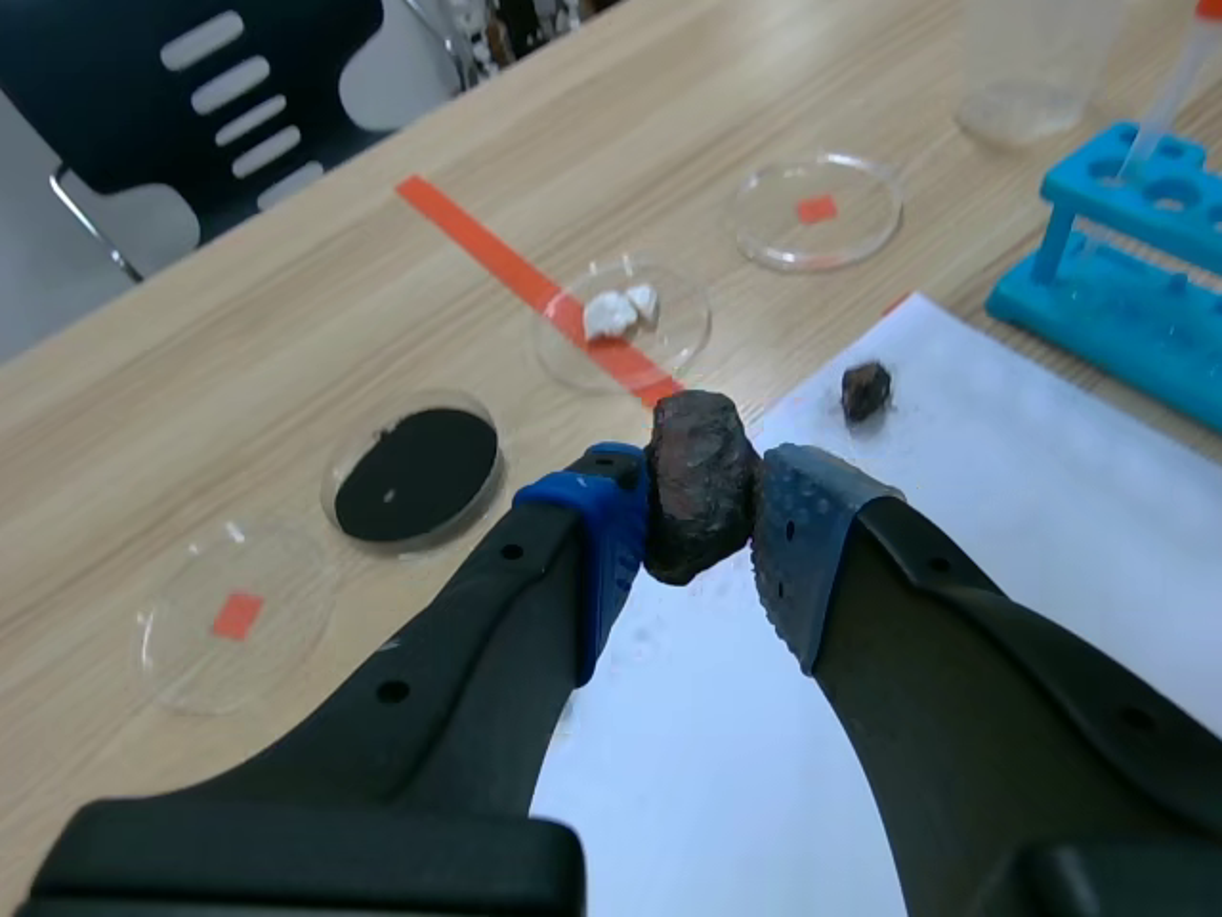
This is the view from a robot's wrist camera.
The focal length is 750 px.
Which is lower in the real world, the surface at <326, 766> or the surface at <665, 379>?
The surface at <665, 379>.
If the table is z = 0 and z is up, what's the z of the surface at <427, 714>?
20.1 cm.
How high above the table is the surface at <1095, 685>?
18.9 cm.
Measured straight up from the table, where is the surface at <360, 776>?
20.6 cm.
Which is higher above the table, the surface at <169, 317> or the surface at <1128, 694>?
The surface at <1128, 694>.
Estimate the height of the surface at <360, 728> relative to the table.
20.3 cm.
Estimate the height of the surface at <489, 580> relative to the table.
18.8 cm.
